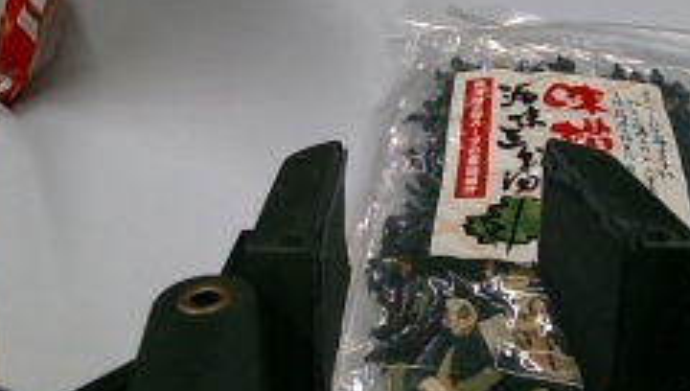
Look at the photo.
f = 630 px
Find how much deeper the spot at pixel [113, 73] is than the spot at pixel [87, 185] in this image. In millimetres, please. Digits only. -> 56
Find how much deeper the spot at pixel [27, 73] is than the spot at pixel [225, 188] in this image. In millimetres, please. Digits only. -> 51
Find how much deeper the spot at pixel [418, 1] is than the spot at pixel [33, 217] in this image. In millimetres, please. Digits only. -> 86
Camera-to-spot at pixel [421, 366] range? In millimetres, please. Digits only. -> 210
